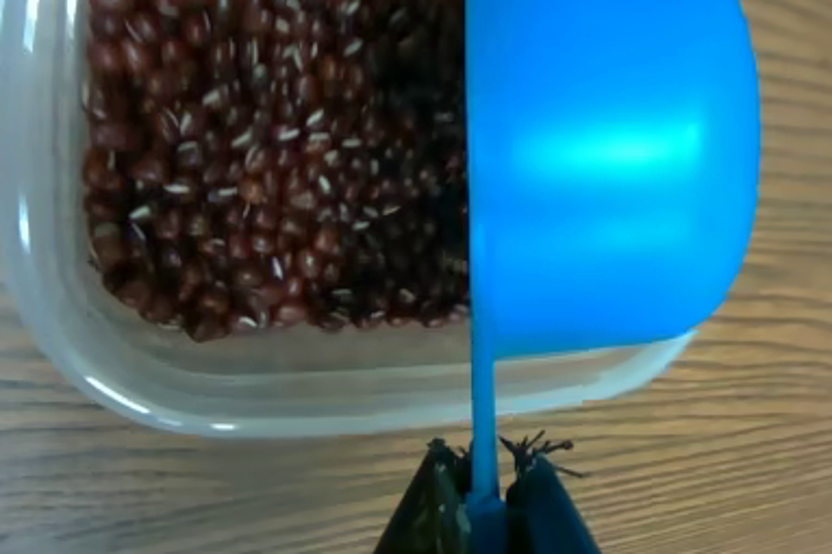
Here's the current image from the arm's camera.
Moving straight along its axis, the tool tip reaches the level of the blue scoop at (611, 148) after 0.8in.
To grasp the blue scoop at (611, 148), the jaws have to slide right.
